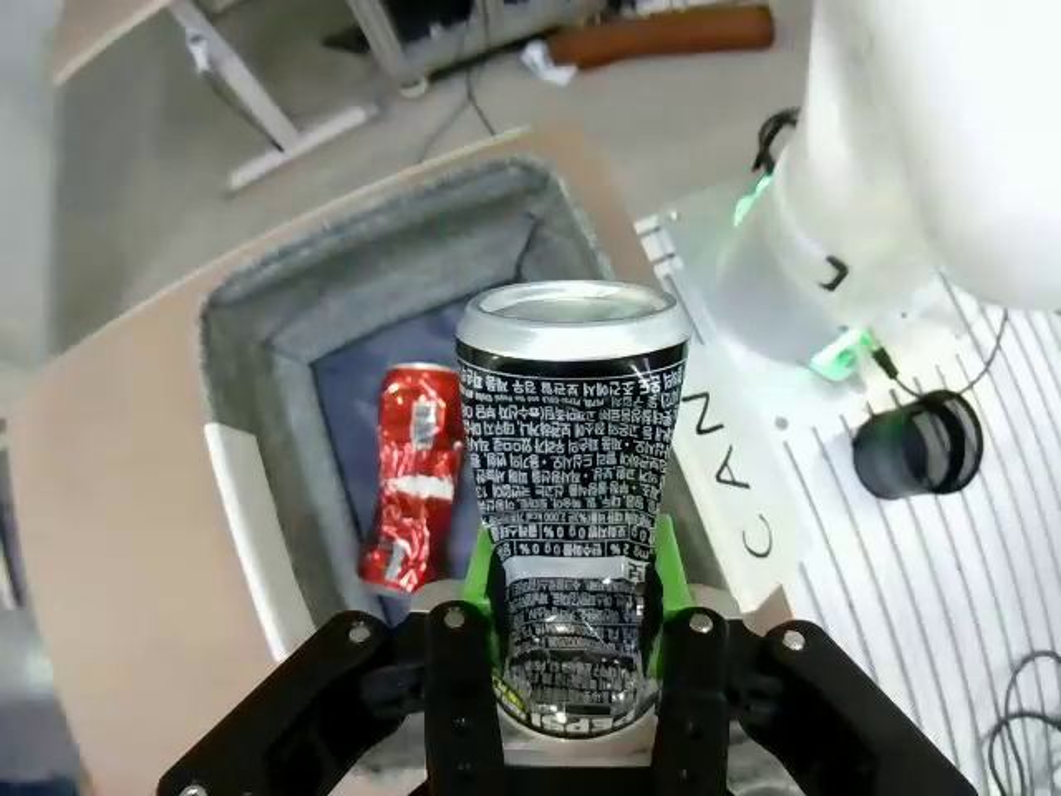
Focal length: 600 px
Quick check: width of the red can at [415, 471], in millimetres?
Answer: 45 mm
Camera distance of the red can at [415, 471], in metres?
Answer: 0.33 m
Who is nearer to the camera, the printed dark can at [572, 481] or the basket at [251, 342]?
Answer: the printed dark can
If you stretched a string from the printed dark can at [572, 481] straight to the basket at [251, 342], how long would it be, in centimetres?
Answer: 31 cm
